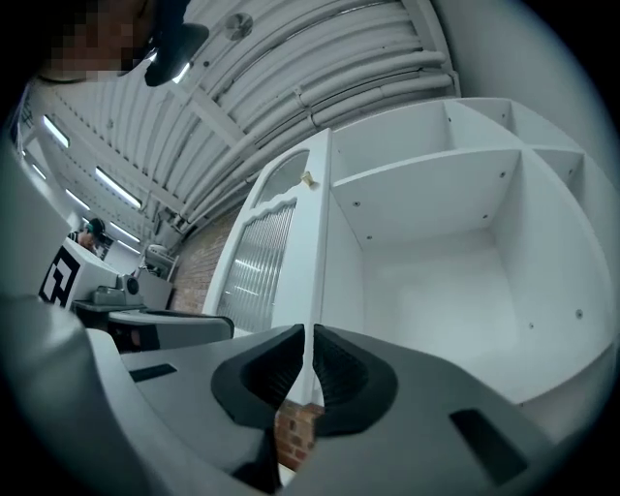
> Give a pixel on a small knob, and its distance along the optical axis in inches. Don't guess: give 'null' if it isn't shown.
(306, 178), 10 in
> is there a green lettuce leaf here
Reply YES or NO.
NO
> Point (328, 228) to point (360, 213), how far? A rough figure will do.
roughly 5 in
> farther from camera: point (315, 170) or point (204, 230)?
point (204, 230)
